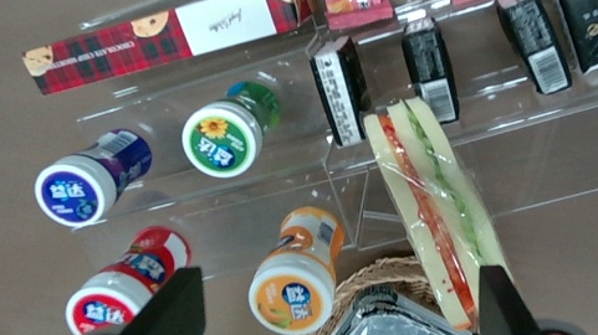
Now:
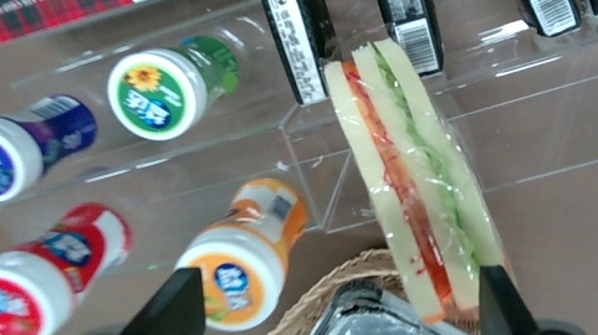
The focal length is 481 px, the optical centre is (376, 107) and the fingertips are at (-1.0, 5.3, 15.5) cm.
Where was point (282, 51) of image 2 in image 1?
[326, 103]
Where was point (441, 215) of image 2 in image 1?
[465, 245]
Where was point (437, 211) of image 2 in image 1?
[462, 242]
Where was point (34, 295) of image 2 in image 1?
[129, 308]
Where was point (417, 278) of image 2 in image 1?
[448, 295]
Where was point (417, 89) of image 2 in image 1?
[441, 141]
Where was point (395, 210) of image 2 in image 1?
[429, 241]
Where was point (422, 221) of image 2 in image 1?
[449, 250]
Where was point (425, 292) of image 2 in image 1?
[455, 306]
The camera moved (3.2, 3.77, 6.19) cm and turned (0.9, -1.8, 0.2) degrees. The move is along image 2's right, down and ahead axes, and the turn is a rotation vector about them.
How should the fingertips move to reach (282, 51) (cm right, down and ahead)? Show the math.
Same point in image 1: (326, 103)
Lens distortion: small
With the camera's turn undone = (326, 103) rotated by (-0.9, 1.8, -0.2) degrees = (341, 111)
Disparity in y = 111 - 51 = 60 px
Pixels from centre = 111 - 107 = 4 px
Depth = (focal length × move down - pixels from centre × move ahead) / disparity = (481 × 3.77 - 4 × 6.19) / 60 = (1813.37 - 24.76) / 60 = 1788.61 / 60 = 29.8 cm
Right of the camera = (x - centre x) × depth / focal length = (282 - 376) × 29.8 / 481 = -5.8 cm
Down from the camera = (y - centre y) × depth / focal length = (51 - 107) × 29.8 / 481 = -3.5 cm
Offset = (right, down, depth) - fingertips = (-5.8, -3.5, 29.8) - (-1.0, 5.3, 15.5) = (-4.8, -8.8, 14.3) cm
Would the fingertips close on that exact spot? no
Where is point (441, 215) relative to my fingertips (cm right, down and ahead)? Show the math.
Same point in image 1: (465, 245)
Lens distortion: small
With the camera's turn undone = (465, 245) rotated by (-0.9, 1.8, -0.2) degrees = (482, 254)
Disparity in x = 482 - 441 = 41 px
Pixels from centre = 482 - 376 = 106 px
Depth = (focal length × move right - pixels from centre × move ahead) / disparity = (481 × 3.2 - 106 × 6.19) / 41 = (1539.2 - 656.14) / 41 = 883.06 / 41 = 21.5 cm
Right of the camera = (x - centre x) × depth / focal length = (441 - 376) × 21.5 / 481 = 2.9 cm
Down from the camera = (y - centre y) × depth / focal length = (215 - 107) × 21.5 / 481 = 4.8 cm
Offset = (right, down, depth) - fingertips = (2.9, 4.8, 21.5) - (-1.0, 5.3, 15.5) = (3.9, -0.5, 6.0) cm
Would the fingertips close on that exact spot? no
